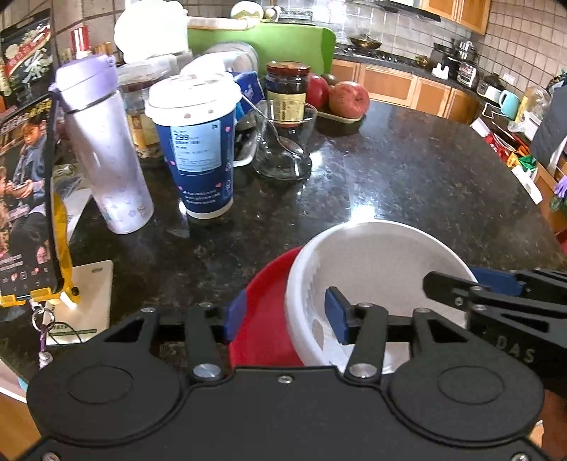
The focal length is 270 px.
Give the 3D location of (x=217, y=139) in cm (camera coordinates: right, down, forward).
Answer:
(-6.0, -8.1, 21.8)

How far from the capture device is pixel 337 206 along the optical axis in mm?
313

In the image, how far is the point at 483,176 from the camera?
406 mm

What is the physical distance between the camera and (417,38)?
6.958ft

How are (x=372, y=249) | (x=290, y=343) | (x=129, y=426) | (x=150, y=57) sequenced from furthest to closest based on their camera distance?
(x=150, y=57) → (x=290, y=343) → (x=372, y=249) → (x=129, y=426)

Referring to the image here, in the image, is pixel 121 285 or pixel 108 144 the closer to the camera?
pixel 108 144

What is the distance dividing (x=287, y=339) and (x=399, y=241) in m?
0.111

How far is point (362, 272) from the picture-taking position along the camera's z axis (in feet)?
0.563

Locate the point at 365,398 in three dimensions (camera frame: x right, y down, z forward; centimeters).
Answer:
(1.8, 3.8, 5.0)

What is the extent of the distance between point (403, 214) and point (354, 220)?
7.0 cm

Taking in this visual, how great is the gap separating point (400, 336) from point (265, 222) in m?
0.219

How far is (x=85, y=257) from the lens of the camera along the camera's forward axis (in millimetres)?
237

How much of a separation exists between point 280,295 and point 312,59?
58.1 centimetres

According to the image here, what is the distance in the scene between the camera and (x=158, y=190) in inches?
12.57

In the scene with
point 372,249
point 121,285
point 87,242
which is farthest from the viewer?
point 87,242

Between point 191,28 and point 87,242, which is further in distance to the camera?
point 191,28

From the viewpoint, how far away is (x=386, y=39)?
7.298 ft

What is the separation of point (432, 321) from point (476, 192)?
0.409 m

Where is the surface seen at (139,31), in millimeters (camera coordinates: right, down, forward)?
(-216, -296, 259)

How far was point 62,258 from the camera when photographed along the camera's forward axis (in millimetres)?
138

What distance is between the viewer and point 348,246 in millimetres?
164

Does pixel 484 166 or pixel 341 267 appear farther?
pixel 484 166

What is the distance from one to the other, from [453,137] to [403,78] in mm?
2126
